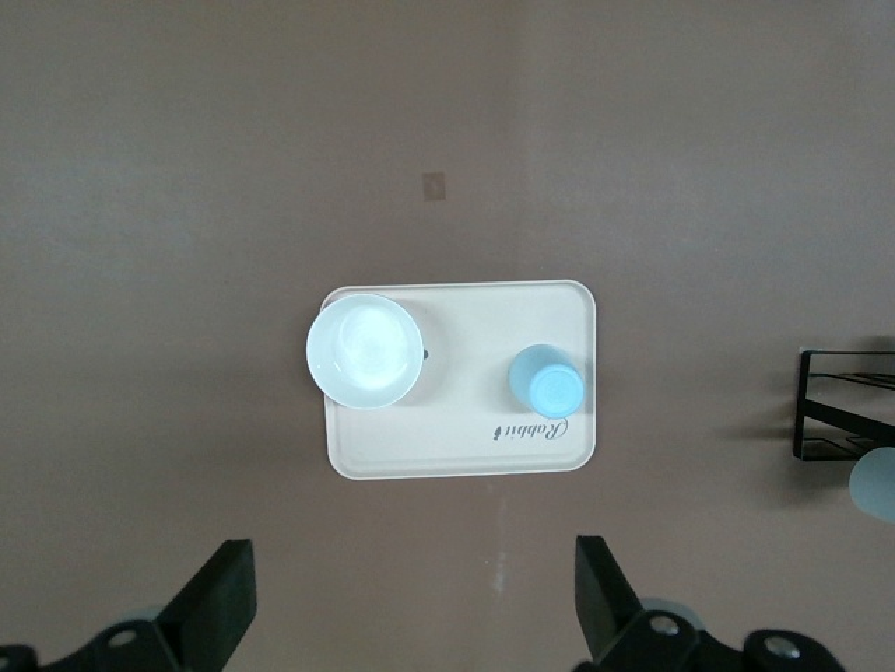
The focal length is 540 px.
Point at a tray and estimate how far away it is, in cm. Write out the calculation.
Location: (462, 423)
Opposite edges: (457, 284), (463, 475)
Size in the image = √((463 − 457)² + (475 − 284)²) = 191 px
True size ≈ 21.8 cm
Depth = focal length × true size ÷ size in the image = 540 × 21.8 ÷ 191 = 61.6 cm
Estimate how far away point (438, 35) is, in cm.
56.9
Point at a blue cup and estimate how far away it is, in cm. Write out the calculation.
Location: (546, 381)
Opposite edges: (524, 404), (569, 360)
Size in the image = √((569 − 524)² + (404 − 360)²) = 63 px
True size ≈ 6.3 cm
Depth = focal length × true size ÷ size in the image = 540 × 6.3 ÷ 63 = 54.0 cm
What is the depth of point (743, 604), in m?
0.662
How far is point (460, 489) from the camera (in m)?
0.631
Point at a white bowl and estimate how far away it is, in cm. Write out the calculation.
Location: (365, 342)
Opposite edges: (306, 351), (423, 351)
Size in the image = 423 − 306 = 117 px
True size ≈ 11.9 cm
Depth = focal length × true size ÷ size in the image = 540 × 11.9 ÷ 117 = 54.9 cm
